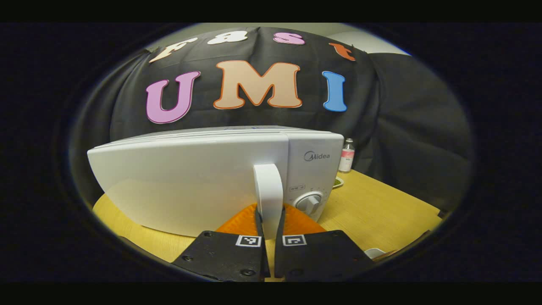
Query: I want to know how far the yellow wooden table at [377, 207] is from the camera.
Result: ~26.9 centimetres
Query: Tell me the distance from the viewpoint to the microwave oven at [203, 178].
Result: ~12.5 centimetres
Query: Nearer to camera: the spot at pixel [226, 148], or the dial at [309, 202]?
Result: the spot at pixel [226, 148]
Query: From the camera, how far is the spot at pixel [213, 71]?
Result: ~41.3 centimetres
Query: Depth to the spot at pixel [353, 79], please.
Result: ~56.5 centimetres
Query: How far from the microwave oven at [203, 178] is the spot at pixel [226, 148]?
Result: ~4.4 centimetres
